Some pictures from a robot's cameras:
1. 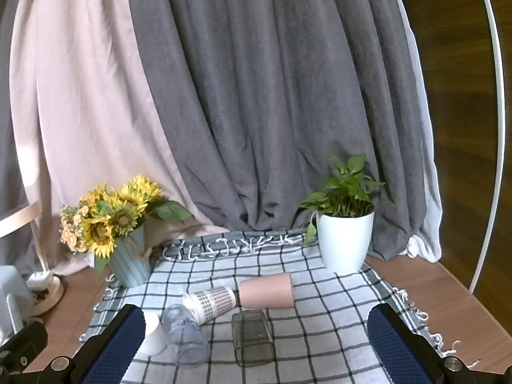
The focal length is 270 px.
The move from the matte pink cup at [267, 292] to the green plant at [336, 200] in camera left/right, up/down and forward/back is 0.159 m right, 0.188 m up and 0.069 m forward.
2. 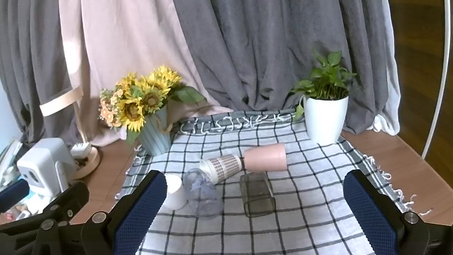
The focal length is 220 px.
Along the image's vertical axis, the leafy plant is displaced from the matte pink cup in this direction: up.
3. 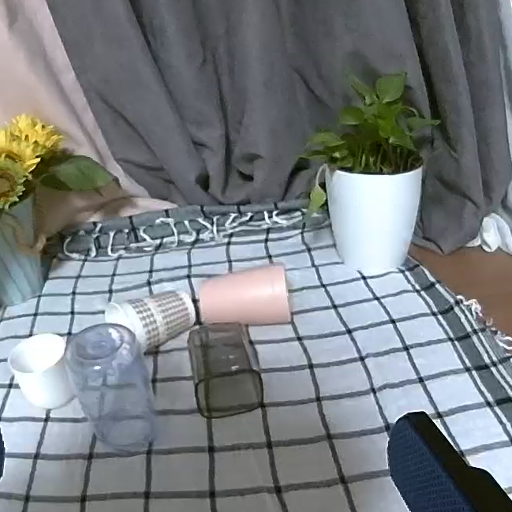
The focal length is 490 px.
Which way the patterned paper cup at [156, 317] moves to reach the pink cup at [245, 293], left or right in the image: right.
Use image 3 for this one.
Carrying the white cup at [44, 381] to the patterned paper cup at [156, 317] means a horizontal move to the right in the frame.
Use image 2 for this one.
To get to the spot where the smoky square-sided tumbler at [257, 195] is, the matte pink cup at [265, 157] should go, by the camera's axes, 0.023 m left, 0.077 m down and 0.063 m back.
